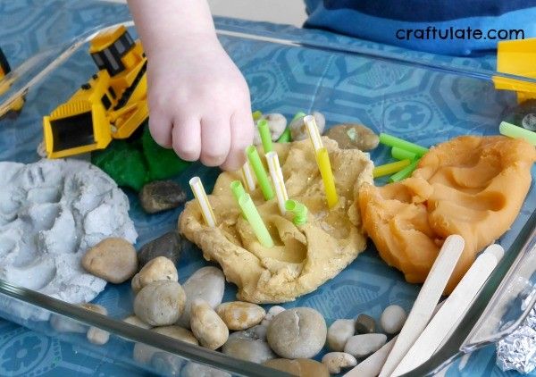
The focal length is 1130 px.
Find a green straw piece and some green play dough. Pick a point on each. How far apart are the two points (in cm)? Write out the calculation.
Green straw piece: at (259, 171), depth ≈ 62.7 cm
Green play dough: at (138, 161), depth ≈ 67.5 cm
Offset across the image ≈ 7.3 cm
Depth offset = 67.5 - 62.7 = 4.8 cm
Total distance = sqrt(offset across the image^2 + depth offset^2) = sqrt(7.3^2 + 4.8^2) = 8.7 cm
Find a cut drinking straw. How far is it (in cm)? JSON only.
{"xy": [277, 180], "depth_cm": 61.1}
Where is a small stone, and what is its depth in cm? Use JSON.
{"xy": [203, 290], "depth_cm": 60.2}
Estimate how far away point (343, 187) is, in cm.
63.6
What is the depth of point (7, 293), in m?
0.570
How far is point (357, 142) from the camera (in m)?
0.676
